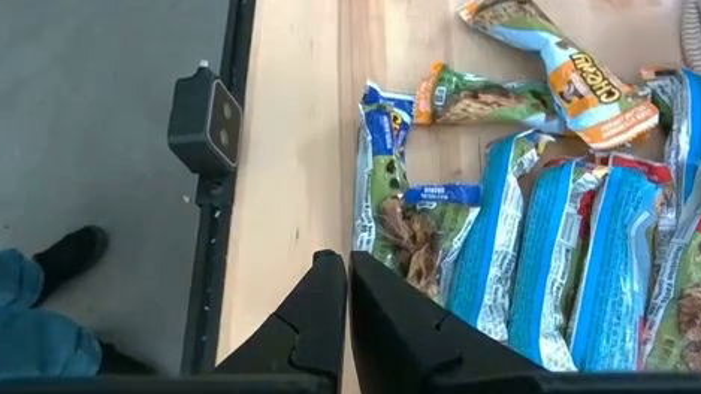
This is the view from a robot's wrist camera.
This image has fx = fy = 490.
Pixel column 274, row 163 is it farther from camera than pixel column 483, row 326? True or false?
True.
Pixel column 351, row 196 is it farther from camera than pixel column 488, row 217? True or false?
True.
Pixel column 540, row 206 is it farther from camera than pixel column 156, row 238? True or false?
False.
Using depth, how far is pixel column 351, row 196 from pixel column 483, row 326? No need to be exact.
Approximately 10 centimetres.
What distance is there between pixel column 156, row 238 and pixel column 443, row 176? No need to be exact.
Approximately 104 centimetres.
